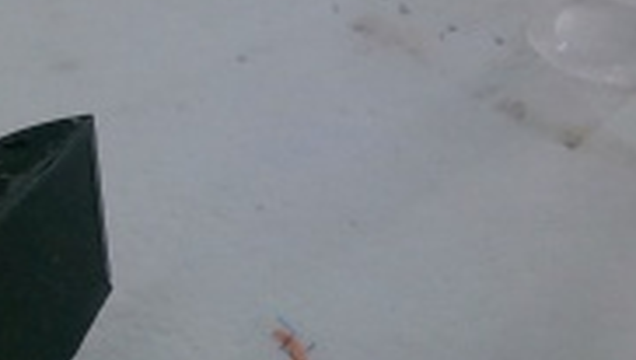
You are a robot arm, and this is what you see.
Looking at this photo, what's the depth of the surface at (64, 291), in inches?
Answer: 3.7
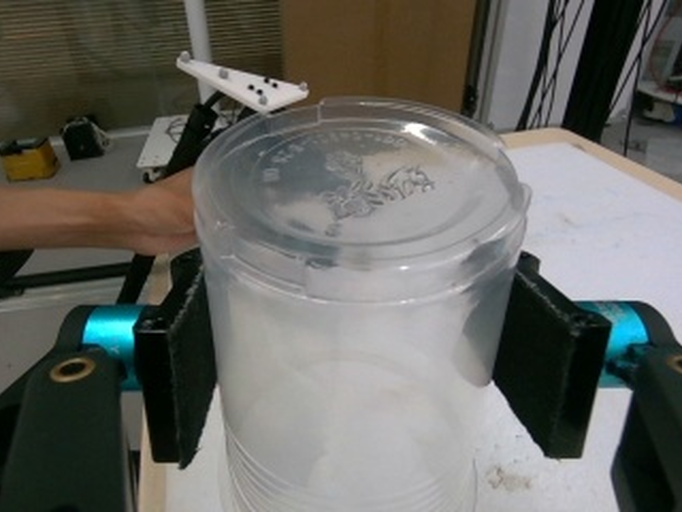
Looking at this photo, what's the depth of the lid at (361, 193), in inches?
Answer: 3.1
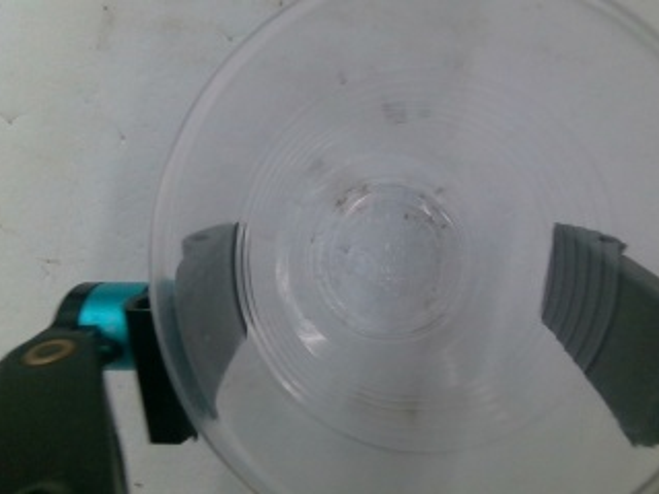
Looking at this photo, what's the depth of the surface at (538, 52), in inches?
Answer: 5.7
